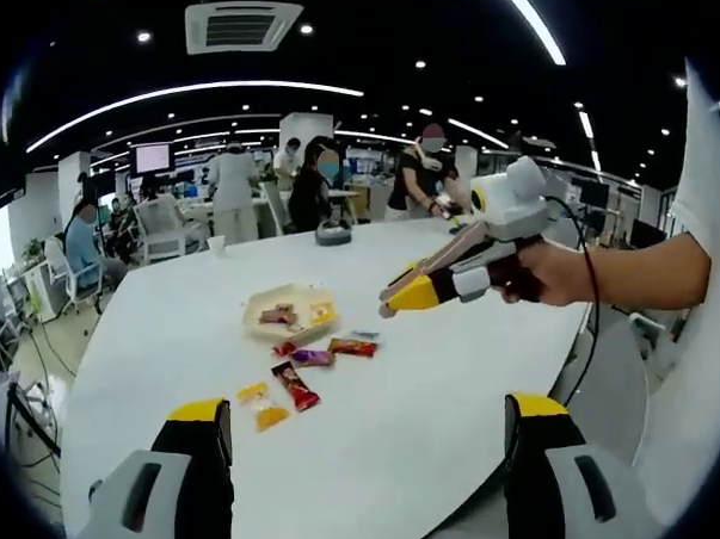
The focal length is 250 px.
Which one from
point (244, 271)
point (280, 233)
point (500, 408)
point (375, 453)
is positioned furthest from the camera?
point (280, 233)

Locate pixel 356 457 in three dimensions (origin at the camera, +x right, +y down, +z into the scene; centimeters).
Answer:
(-0.5, 23.2, 25.1)

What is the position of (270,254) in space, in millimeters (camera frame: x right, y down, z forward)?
(-344, -59, 932)

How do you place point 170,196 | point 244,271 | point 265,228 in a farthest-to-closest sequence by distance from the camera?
point 265,228 → point 170,196 → point 244,271

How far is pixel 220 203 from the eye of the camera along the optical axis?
81.20 inches

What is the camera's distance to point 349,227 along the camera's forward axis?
1.102m

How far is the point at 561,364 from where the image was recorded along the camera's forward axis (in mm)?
372

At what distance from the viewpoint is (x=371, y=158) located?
18.189 feet

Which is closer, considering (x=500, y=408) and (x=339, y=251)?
(x=500, y=408)

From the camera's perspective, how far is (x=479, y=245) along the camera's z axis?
0.781ft

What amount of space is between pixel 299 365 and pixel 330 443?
0.529 feet

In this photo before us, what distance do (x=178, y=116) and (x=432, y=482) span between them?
6.273 m

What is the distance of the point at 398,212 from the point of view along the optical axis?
5.612 ft

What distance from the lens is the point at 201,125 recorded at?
4.388 metres

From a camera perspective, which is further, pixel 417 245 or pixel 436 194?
pixel 436 194

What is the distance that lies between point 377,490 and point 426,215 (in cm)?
165.1

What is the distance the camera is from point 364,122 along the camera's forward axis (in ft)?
17.457

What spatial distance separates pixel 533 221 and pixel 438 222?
1.469m

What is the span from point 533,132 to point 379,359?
607.9 centimetres

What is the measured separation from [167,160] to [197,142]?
13.031 feet

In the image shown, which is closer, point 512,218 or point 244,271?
point 512,218

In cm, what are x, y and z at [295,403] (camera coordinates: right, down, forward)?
(-9.4, 19.3, 32.2)

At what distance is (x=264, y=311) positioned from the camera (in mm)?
536
